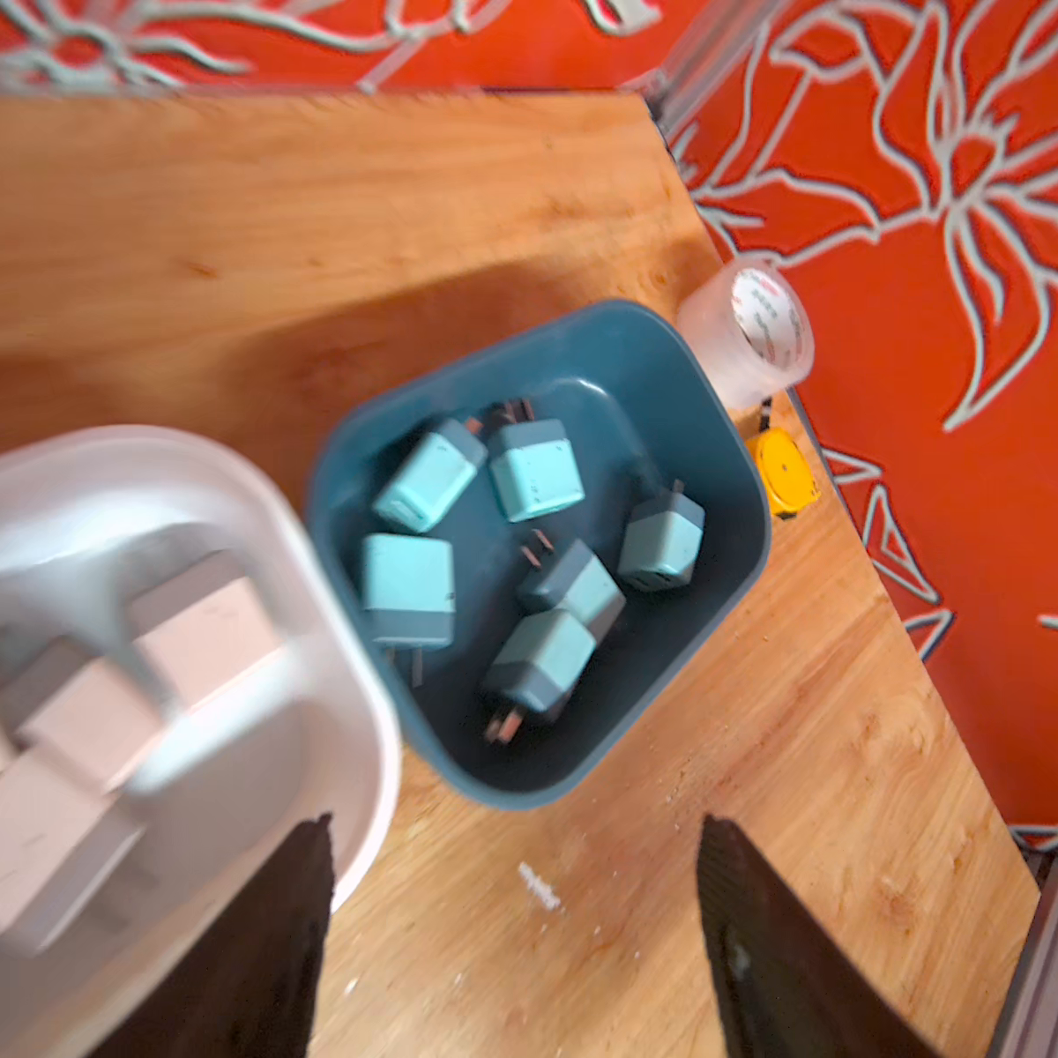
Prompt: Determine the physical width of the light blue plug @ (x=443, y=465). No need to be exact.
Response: 3 centimetres

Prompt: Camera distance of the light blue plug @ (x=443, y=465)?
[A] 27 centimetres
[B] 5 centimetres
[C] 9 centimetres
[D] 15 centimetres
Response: [A] 27 centimetres

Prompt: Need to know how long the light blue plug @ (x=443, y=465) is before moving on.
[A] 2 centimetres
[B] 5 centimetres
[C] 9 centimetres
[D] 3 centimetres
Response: [B] 5 centimetres

